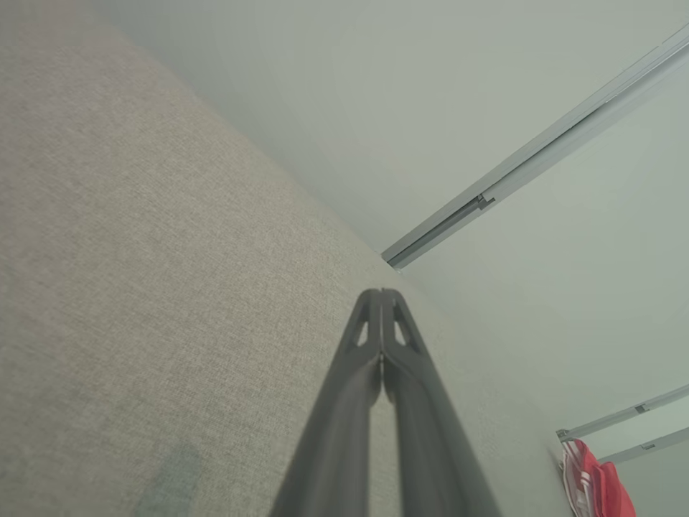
Figure out whether the point at (668, 334) or the point at (451, 185) is nearer the camera.
=> the point at (451, 185)
Tell me the distance from the viewpoint to the point at (329, 299). No need to be exact.
=> 29 centimetres
Quick one: depth of the point at (654, 413)? No need to be exact.
=> 100 centimetres
I want to know how far the point at (387, 431) is from the camera. No need to be exact.
=> 24 centimetres
what depth is the point at (646, 424) at
No need to be exact.
=> 99 centimetres
Tell me if the point at (598, 82) is nearer to the camera than 30 centimetres. Write 1 for yes and 0 for no.
=> 0
